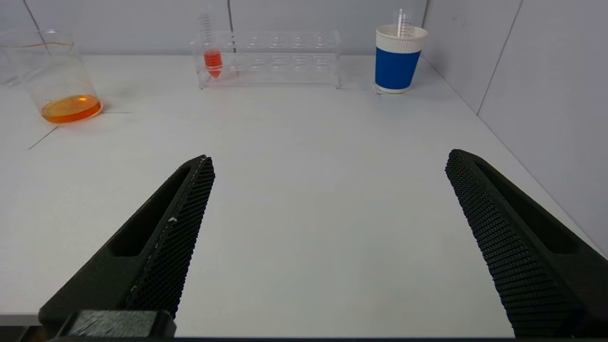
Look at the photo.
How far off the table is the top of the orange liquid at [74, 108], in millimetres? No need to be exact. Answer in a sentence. The top of the orange liquid at [74, 108] is 31 millimetres above the table.
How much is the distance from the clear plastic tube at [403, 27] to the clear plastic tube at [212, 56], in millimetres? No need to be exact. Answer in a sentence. The Euclidean distance from the clear plastic tube at [403, 27] to the clear plastic tube at [212, 56] measures 313 millimetres.
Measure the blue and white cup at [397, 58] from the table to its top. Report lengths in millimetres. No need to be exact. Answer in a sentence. In this pose, the height of the blue and white cup at [397, 58] is 89 millimetres.
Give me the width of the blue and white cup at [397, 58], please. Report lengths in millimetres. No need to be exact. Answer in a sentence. Edge to edge, the blue and white cup at [397, 58] spans 62 millimetres.
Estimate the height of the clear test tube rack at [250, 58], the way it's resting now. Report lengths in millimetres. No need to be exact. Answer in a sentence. As it sits, the clear test tube rack at [250, 58] is 40 millimetres tall.
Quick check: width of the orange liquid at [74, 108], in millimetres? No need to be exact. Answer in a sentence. The orange liquid at [74, 108] measures 33 millimetres across.
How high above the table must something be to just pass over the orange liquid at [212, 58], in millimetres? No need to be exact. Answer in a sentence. The top of the orange liquid at [212, 58] is 52 millimetres above the table.
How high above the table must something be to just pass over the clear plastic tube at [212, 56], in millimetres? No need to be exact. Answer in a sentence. Measured up from the table, the highest point of the clear plastic tube at [212, 56] is at 81 millimetres.
